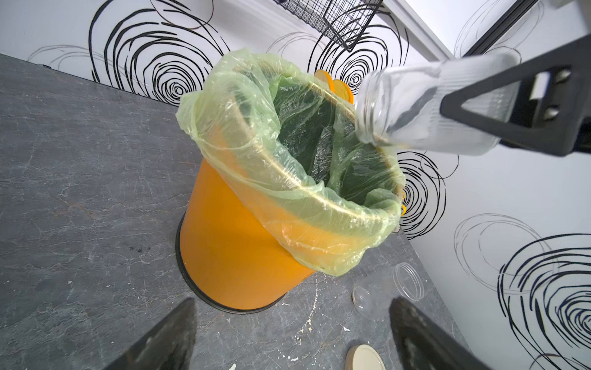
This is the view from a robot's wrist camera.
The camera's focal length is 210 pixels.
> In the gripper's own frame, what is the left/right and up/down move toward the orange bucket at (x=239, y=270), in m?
left: 0.064; down: 0.103
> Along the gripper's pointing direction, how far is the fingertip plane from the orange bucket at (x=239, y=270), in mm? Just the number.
113
